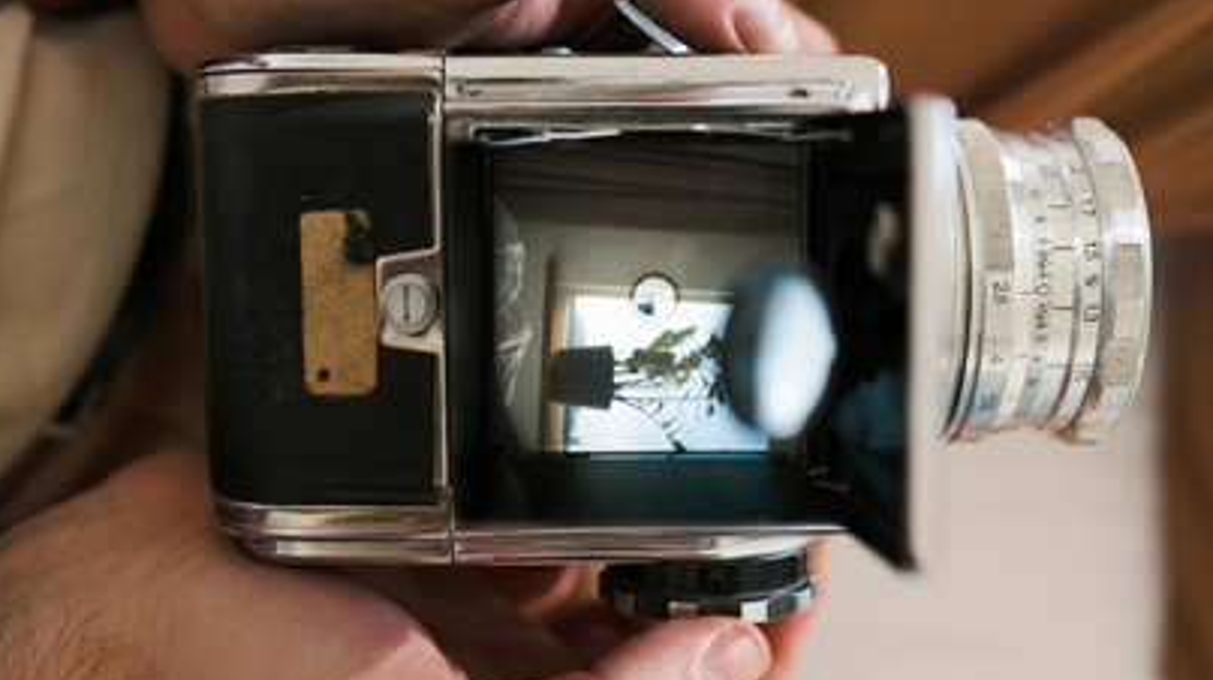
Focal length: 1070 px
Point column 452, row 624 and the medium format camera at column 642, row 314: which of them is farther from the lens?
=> point column 452, row 624
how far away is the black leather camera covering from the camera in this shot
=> 18.2cm from the camera.
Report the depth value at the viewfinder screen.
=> Roughly 20.0cm from the viewpoint.
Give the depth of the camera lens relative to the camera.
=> Around 19.4cm.
